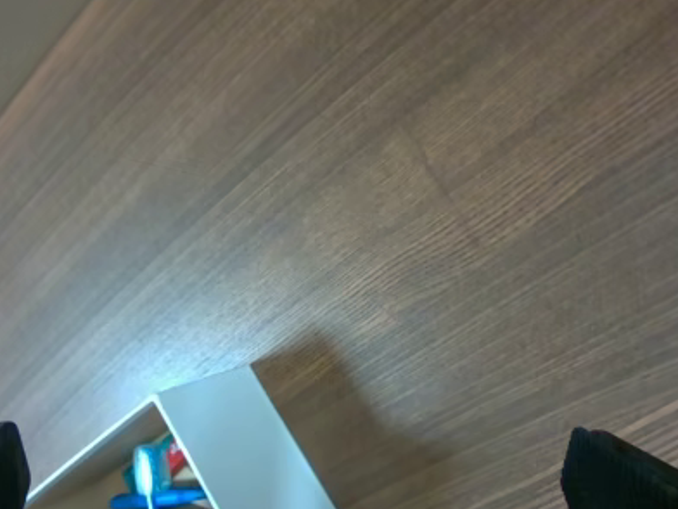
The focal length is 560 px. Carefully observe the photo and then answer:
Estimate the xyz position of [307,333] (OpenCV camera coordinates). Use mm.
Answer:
(-23, 55, 397)

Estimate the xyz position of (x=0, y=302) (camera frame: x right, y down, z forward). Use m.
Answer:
(-0.328, 0.046, 0.526)

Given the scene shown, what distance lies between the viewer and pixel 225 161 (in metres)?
0.42

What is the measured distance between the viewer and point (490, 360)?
348 mm

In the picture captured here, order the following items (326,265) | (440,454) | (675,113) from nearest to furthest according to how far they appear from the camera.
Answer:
(675,113) < (440,454) < (326,265)

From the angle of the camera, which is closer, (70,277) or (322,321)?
(322,321)

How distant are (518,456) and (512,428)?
0.64 inches

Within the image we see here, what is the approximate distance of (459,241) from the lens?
0.35 metres

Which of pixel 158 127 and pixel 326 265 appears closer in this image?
pixel 326 265

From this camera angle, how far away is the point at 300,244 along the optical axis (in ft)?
1.31

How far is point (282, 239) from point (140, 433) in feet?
0.55

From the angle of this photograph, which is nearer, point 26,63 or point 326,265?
point 326,265

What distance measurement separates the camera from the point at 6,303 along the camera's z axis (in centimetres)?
52.2

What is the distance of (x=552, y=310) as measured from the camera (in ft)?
1.10

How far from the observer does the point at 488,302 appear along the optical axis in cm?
34.8

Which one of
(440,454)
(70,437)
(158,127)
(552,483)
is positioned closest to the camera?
(552,483)

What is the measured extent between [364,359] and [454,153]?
0.482 ft

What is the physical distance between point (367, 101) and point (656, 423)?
25.7cm

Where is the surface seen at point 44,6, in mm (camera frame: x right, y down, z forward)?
(-253, -213, 463)

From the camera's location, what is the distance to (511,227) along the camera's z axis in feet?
1.13

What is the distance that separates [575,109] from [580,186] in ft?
0.15

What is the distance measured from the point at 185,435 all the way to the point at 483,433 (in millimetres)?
179

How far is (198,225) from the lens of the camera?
0.43 metres
